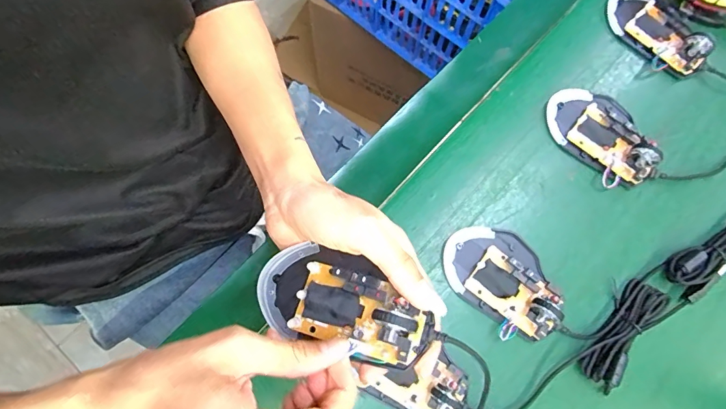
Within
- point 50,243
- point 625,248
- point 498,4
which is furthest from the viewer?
point 498,4

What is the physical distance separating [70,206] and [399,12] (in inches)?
23.82

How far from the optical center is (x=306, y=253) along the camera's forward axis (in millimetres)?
279

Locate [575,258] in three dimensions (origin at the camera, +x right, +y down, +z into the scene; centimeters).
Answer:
(19.1, 4.9, 37.1)

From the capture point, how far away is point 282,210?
0.275 m

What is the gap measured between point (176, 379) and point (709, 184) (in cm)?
47.0

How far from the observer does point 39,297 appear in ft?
1.179

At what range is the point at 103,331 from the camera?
384 millimetres

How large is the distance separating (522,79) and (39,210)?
0.419m

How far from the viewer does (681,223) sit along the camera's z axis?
14.96 inches

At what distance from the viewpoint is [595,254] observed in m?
0.373

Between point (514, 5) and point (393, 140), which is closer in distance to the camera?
point (393, 140)

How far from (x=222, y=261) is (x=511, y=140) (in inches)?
12.57

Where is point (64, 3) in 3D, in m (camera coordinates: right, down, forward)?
(-0.155, -0.104, 0.214)

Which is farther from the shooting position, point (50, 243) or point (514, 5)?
point (514, 5)

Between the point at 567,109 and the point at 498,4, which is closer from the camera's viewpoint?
the point at 567,109

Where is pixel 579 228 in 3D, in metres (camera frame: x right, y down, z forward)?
(0.199, 0.022, 0.378)

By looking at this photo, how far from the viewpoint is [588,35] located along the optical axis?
1.414ft

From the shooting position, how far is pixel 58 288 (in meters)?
0.356

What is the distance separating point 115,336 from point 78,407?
0.219m

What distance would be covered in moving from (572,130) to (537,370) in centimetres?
22.3

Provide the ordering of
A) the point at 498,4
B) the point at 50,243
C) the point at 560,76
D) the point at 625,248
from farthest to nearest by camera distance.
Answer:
the point at 498,4
the point at 560,76
the point at 625,248
the point at 50,243

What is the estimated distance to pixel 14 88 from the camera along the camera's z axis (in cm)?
21.5
